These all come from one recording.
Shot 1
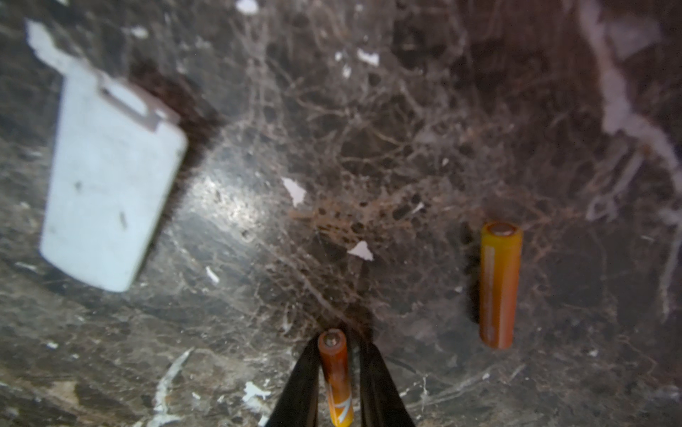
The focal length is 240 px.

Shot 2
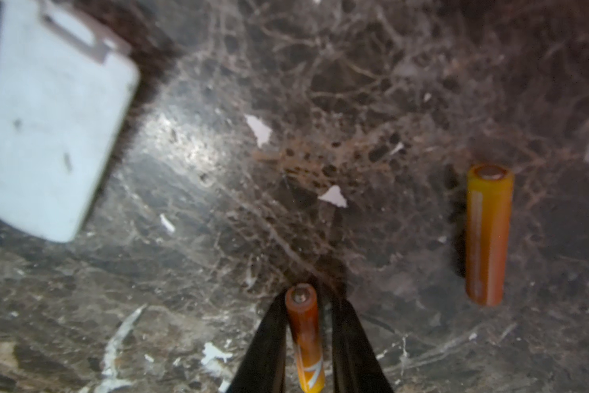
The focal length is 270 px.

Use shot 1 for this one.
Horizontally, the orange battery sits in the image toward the right.
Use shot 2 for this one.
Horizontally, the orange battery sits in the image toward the right.
